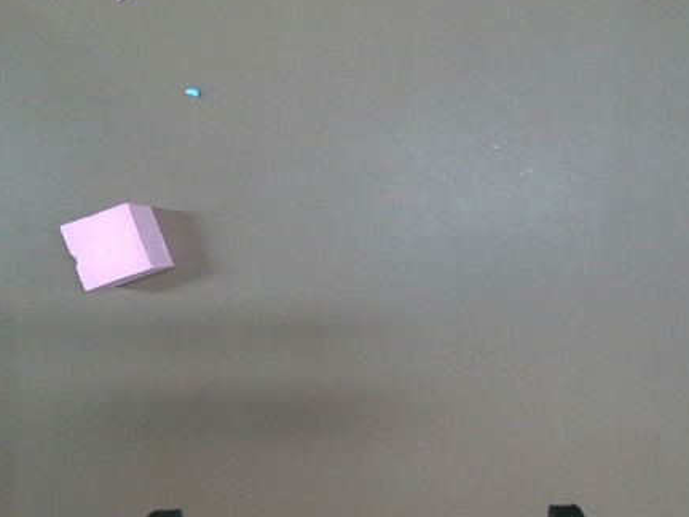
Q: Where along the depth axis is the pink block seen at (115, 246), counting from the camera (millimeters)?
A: ~525 millimeters.
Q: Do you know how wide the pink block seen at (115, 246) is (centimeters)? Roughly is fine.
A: ~8 centimeters.
